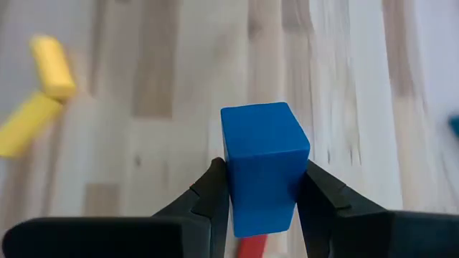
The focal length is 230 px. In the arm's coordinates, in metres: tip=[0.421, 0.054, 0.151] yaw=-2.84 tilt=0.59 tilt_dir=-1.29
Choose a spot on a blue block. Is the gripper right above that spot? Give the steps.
Blue block: at (265, 161)
Spot straight below the gripper: (254, 169)
Error right in the image ~ 0.001 m
Error up in the image ~ 0.001 m
Image right, in the arm's axes = (cos(yaw), sin(yaw)) = (cos(-2.84), sin(-2.84)) = (-0.955, -0.297)
Image up, in the arm's axes = (-sin(yaw), cos(yaw)) = (0.297, -0.955)
Move = error right * image right + error up * image up = 0.001 * (-0.955, -0.297) + 0.001 * (0.297, -0.955) = (-0.001, -0.001) m
New position = tip + move = (0.421, 0.054) + (-0.001, -0.001) = (0.420, 0.053) m
Distance to move = sqrt((-0.001)**2 + (-0.001)**2) = 0.001 m
Lined up (within 0.02 m)? 0.001 < 0.02, so yes
